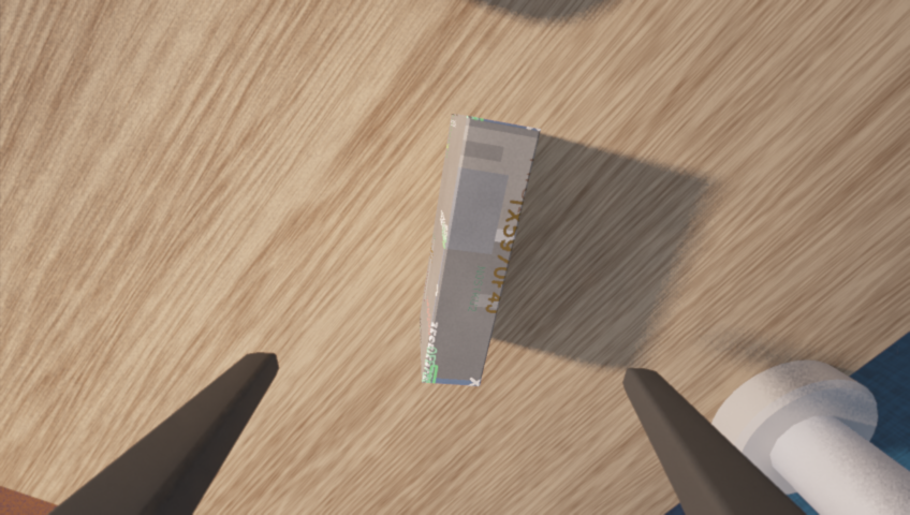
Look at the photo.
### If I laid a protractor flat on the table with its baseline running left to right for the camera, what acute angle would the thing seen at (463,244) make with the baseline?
80°

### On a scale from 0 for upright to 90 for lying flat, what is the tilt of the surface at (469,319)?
90°

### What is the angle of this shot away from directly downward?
23°

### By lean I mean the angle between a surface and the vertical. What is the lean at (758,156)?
90°

